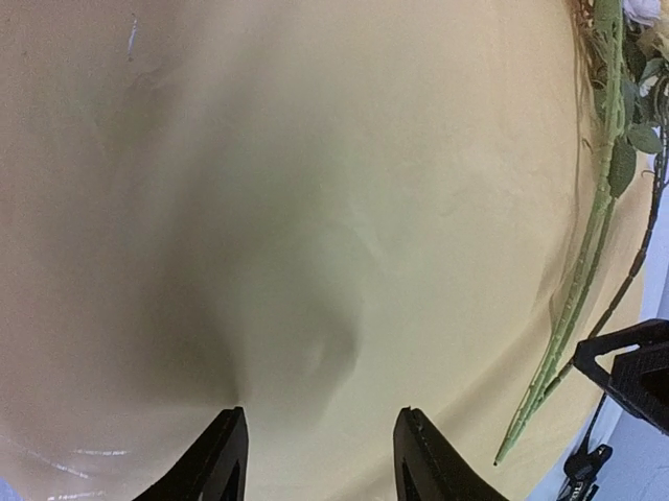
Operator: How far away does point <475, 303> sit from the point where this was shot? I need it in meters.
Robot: 0.146 m.
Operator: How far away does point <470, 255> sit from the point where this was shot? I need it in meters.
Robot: 0.139 m.
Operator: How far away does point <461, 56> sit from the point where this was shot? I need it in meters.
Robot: 0.122 m.
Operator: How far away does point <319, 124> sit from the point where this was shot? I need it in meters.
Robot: 0.099 m.
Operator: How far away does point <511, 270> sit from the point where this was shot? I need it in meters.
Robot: 0.157 m.
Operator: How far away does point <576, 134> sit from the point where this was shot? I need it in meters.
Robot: 0.179 m.
